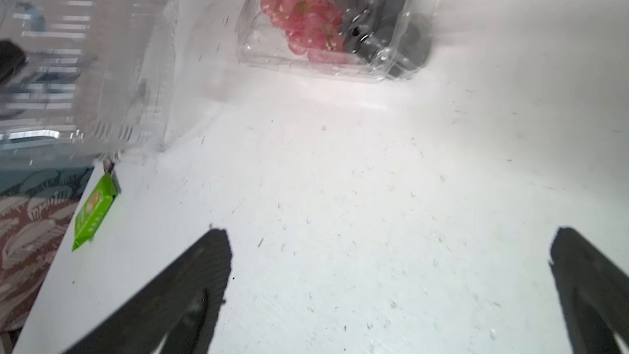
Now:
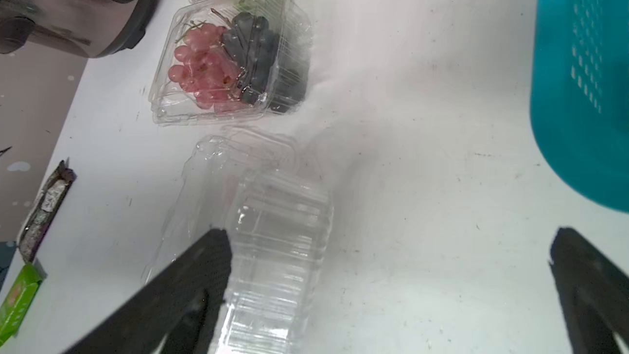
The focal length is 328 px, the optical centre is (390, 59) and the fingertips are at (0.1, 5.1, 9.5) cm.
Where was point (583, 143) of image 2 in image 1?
out of view
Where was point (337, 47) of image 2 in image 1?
[480, 1]
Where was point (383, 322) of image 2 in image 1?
out of view
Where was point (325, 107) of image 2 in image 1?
[455, 82]
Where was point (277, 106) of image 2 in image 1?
[391, 68]
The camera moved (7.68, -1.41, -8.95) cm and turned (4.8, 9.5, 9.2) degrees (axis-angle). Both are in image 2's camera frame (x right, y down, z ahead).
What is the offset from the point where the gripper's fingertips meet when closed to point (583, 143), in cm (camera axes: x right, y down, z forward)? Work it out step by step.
Same point in image 1: out of view, so can't triangulate
Depth ~ 14.2 cm
Right of the camera ~ 8.4 cm
Down from the camera ~ 3.4 cm
From the fingertips = (right, down, depth) - fingertips = (8.4, 3.4, 14.2) - (0.1, 5.1, 9.5) = (8.3, -1.7, 4.7) cm
Between the fingers? no
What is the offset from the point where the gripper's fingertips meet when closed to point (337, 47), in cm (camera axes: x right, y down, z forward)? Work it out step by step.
Same point in image 1: (480, 1)
Lens distortion: small
Without the rotation = (480, 1) rotated by (-4.8, -9.5, -9.2) degrees = (415, 21)
Shift in x = 415 - 337 = 78 px
Pixels from centre = 415 - 390 = 25 px
Depth = (focal length * move right - pixels from centre * move ahead) / shift = (328 * 7.68 - 25 * (-8.95)) / 78 = (2519.04 - (-223.75)) / 78 = 2742.79 / 78 = 35.2 cm
Right of the camera = (x - centre x) * depth / focal length = (337 - 390) * 35.2 / 328 = -5.7 cm
Down from the camera = (y - centre y) * depth / focal length = (47 - 59) * 35.2 / 328 = -1.3 cm
From the fingertips = (right, down, depth) - fingertips = (-5.7, -1.3, 35.2) - (0.1, 5.1, 9.5) = (-5.8, -6.4, 25.7) cm
Between the fingers? no
